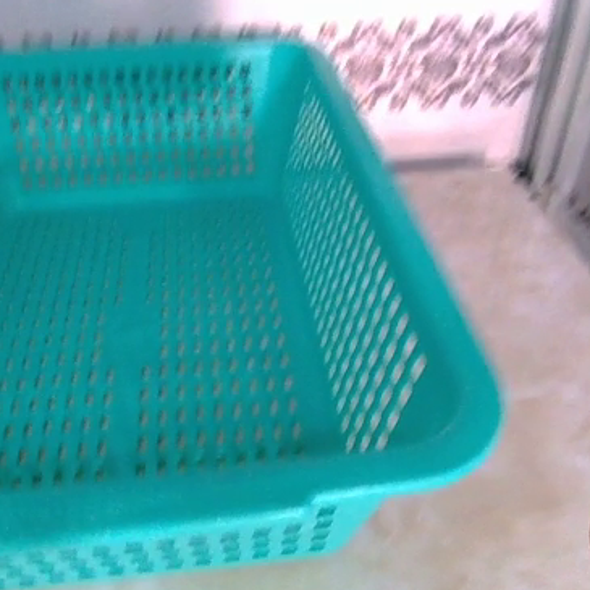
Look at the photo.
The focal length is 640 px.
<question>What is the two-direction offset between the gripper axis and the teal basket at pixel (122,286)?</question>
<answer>Left: 0.093 m, down: 0.104 m.</answer>
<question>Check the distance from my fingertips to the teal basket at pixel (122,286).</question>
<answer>0.305 m.</answer>
